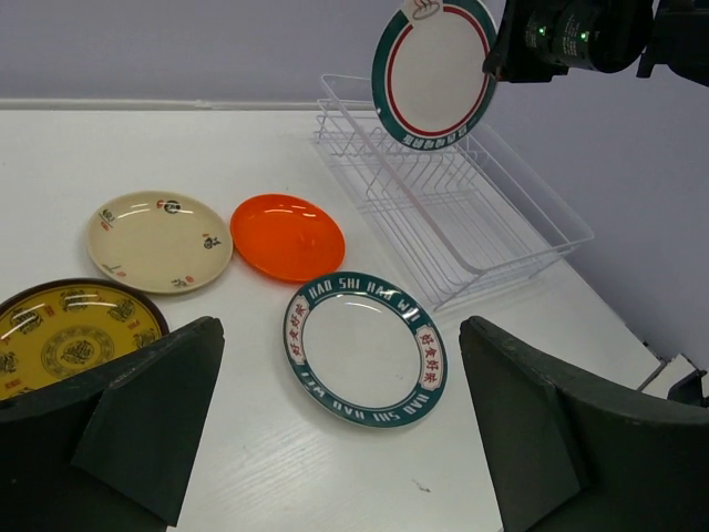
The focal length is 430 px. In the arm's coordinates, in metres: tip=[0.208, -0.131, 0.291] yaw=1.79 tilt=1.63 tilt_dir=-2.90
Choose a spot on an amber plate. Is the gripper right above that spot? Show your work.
Amber plate: pixel (62, 327)
Going straight down, the gripper lands at: (222, 517)
Gap right in the picture ~ -0.174 m
Gap up in the picture ~ 0.139 m
Picture right, in the arm's axes = (cos(yaw), sin(yaw)) = (cos(1.79), sin(1.79)) = (-0.217, 0.976)
Picture up, in the arm's axes = (-sin(yaw), cos(yaw)) = (-0.976, -0.217)
Move = gap right * picture right + gap up * picture up = -0.174 * (-0.217, 0.976) + 0.139 * (-0.976, -0.217) = (-0.098, -0.200) m
Goal = tip + move = (0.208, -0.131) + (-0.098, -0.200) = (0.110, -0.331) m
Length of the move = sqrt((-0.098)**2 + (-0.200)**2) = 0.223 m
Lined up (within 0.02 m)? 0.223 >= 0.02, so no
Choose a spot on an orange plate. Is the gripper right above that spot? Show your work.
Orange plate: pixel (284, 235)
Going straight down, the gripper lands at: (222, 517)
Gap right in the picture ~ 0.012 m
Gap up in the picture ~ 0.335 m
Picture right, in the arm's axes = (cos(yaw), sin(yaw)) = (cos(1.79), sin(1.79)) = (-0.217, 0.976)
Picture up, in the arm's axes = (-sin(yaw), cos(yaw)) = (-0.976, -0.217)
Move = gap right * picture right + gap up * picture up = 0.012 * (-0.217, 0.976) + 0.335 * (-0.976, -0.217) = (-0.330, -0.061) m
Goal = tip + move = (0.208, -0.131) + (-0.330, -0.061) = (-0.122, -0.192) m
Length of the move = sqrt((-0.330)**2 + (-0.061)**2) = 0.336 m
Lined up (within 0.02 m)? 0.336 >= 0.02, so no
